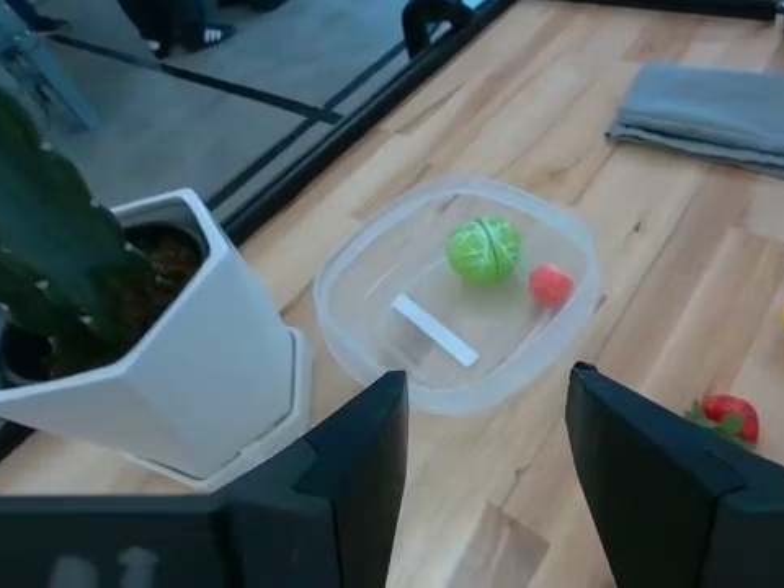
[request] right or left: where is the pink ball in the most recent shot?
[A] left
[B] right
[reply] [B]
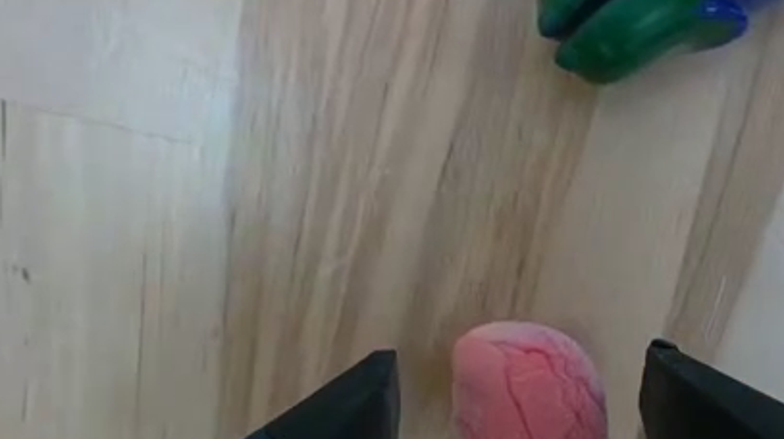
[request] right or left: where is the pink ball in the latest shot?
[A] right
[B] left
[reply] [A]
